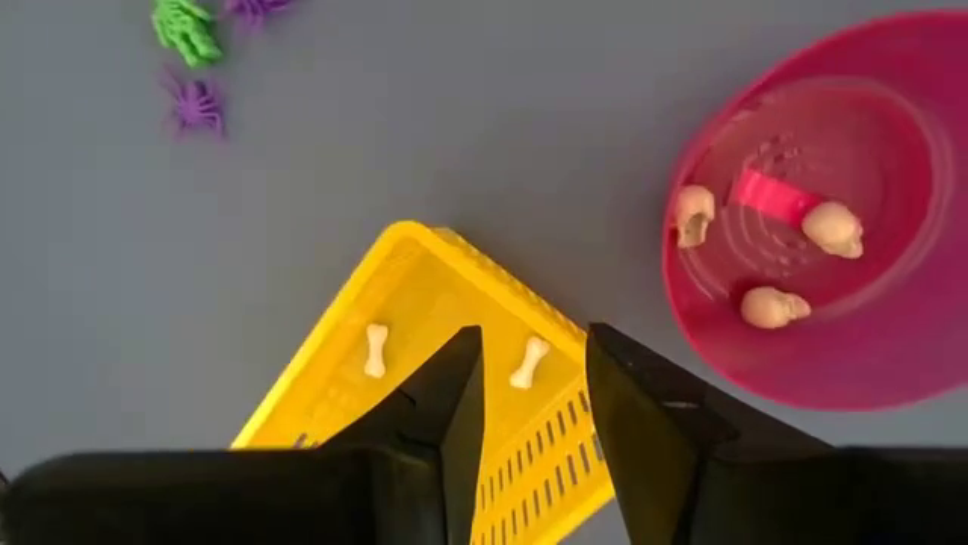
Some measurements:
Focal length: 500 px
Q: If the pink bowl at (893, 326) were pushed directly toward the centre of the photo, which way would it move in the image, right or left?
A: left
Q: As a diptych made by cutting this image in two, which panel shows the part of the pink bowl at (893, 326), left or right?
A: right
